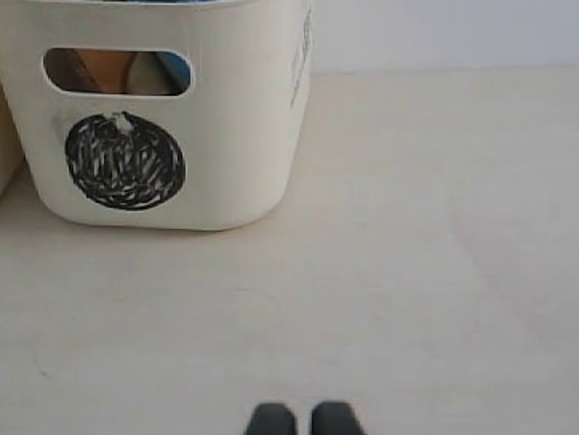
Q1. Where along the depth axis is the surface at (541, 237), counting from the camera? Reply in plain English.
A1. The camera is 467 mm from the surface at (541, 237).

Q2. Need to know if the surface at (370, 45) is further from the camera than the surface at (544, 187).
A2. yes

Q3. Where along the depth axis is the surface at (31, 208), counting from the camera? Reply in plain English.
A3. Roughly 512 mm.

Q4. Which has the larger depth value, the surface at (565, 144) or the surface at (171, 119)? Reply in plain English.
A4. The surface at (565, 144), by depth.

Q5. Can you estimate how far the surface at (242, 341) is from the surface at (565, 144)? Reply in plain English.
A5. 300 mm or so.

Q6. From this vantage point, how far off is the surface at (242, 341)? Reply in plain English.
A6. Around 397 mm.

